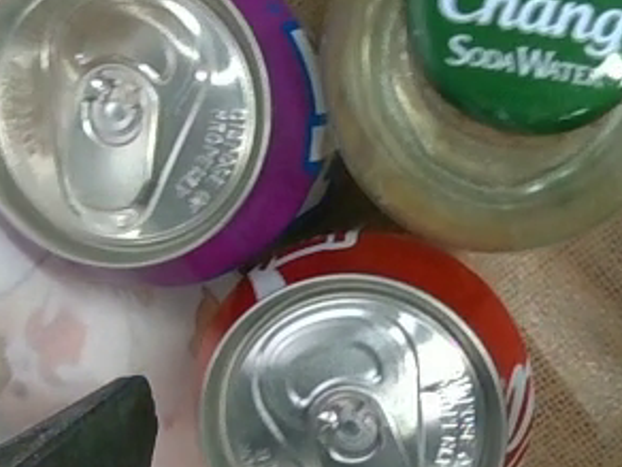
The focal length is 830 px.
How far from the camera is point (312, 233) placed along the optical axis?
0.557 ft

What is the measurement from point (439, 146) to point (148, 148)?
5.2 cm

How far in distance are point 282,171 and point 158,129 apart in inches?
0.87

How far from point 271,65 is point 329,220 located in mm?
38

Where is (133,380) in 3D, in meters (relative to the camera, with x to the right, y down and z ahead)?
(-0.030, 0.025, 0.143)

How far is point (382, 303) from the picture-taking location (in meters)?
0.142

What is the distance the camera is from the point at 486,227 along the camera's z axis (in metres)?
0.135

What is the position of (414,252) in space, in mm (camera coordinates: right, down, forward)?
(19, 4, 150)

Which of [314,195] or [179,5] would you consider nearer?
[179,5]

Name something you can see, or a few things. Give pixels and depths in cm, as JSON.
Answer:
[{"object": "red can", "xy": [358, 419], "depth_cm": 14.3}, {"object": "purple can", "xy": [137, 107], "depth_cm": 14.5}]

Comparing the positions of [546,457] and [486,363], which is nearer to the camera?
[486,363]

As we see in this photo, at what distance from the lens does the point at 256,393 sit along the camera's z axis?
0.148m

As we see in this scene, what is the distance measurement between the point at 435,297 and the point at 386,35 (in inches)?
1.80

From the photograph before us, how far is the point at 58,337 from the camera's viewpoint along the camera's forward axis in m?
0.161

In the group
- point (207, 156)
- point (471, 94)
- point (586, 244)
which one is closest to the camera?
point (471, 94)

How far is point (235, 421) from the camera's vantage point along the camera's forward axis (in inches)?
5.84

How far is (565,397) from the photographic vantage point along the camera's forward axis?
245mm

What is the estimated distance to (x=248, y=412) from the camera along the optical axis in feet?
0.485
